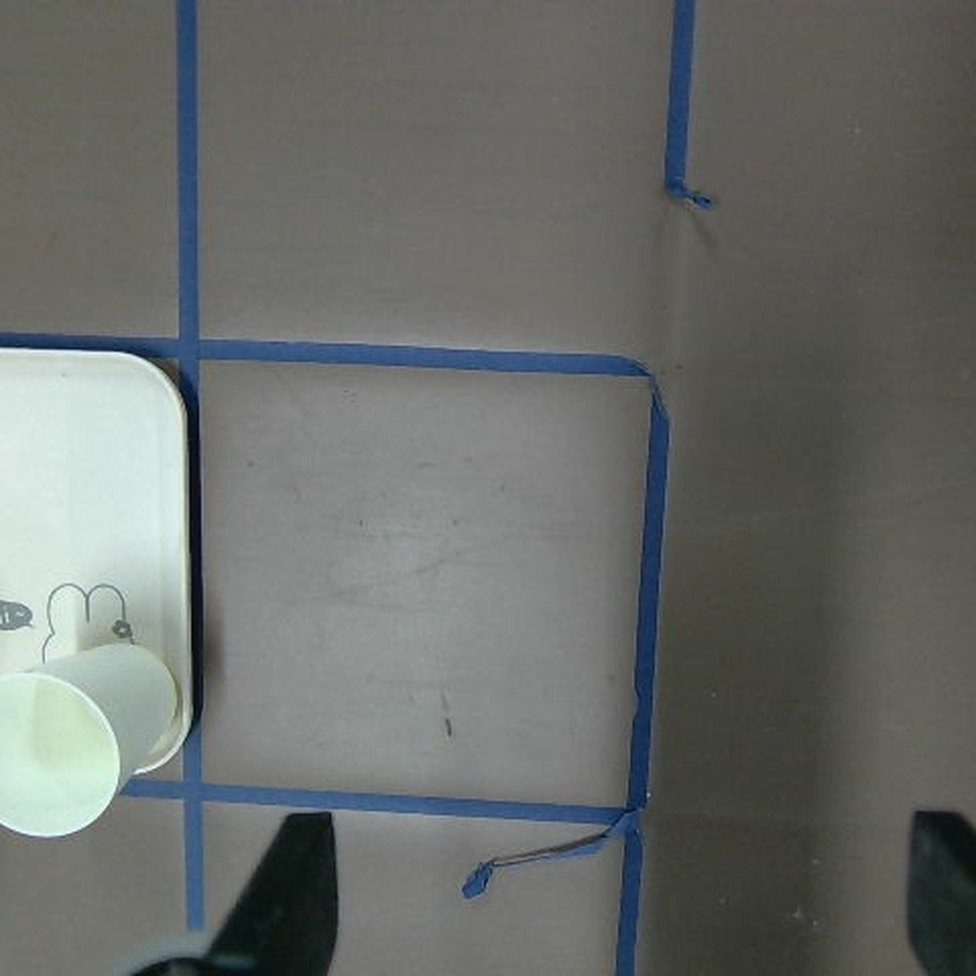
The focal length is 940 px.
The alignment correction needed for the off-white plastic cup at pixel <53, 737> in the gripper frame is 271 millimeters to the left and 102 millimeters down.
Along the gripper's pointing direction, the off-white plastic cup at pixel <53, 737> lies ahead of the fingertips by 306 millimeters.
